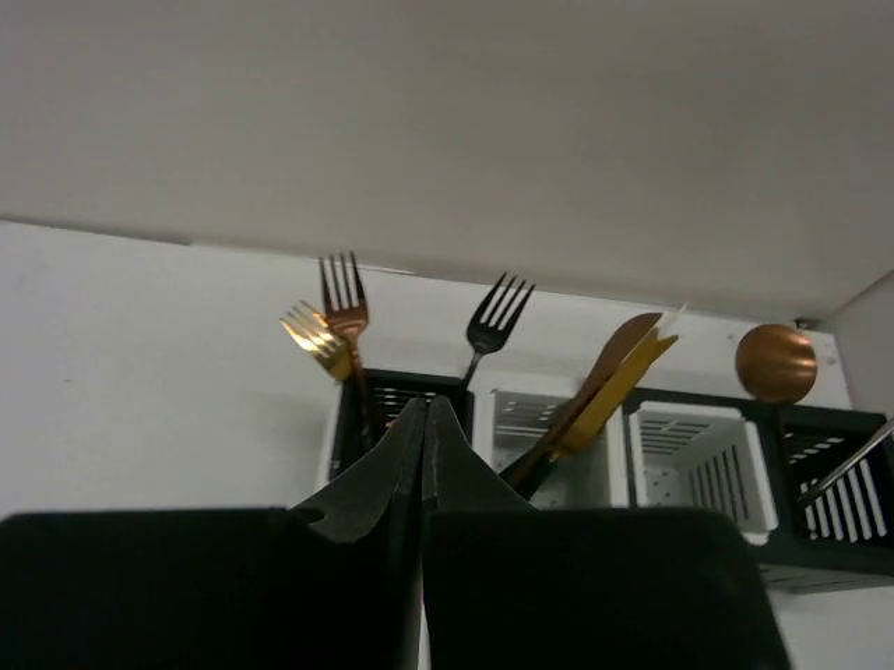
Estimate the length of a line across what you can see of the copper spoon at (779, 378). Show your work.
True size ~ 4.3 cm
Opposite edges: (753, 396), (815, 356)
Size in the image = sqrt((815 - 753)**2 + (396 - 356)**2) = 74 px
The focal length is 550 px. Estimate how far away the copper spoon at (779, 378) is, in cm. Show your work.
Distance from the camera = focal length * true size / size in the image = 550 * 4.3 / 74 = 32.0 cm
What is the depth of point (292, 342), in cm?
50.7
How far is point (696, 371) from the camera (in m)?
0.526
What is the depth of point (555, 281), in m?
0.558
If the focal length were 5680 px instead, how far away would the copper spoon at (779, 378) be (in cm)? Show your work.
Distance from the camera = focal length * true size / size in the image = 5680 * 4.3 / 74 = 330.1 cm
